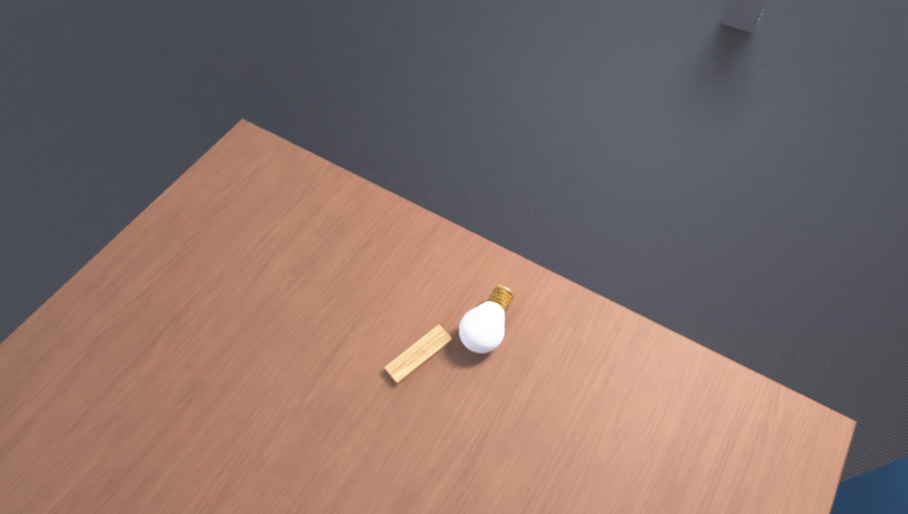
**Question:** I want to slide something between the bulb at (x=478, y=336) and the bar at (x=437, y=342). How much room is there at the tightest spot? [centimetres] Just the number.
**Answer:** 1.2

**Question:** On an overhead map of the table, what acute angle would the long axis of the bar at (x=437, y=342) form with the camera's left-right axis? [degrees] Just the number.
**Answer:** 40

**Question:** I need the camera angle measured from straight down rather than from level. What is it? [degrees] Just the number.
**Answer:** 32

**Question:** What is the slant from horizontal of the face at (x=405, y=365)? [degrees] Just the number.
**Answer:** 1

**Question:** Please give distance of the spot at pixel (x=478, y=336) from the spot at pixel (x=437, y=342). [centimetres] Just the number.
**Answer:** 6.0

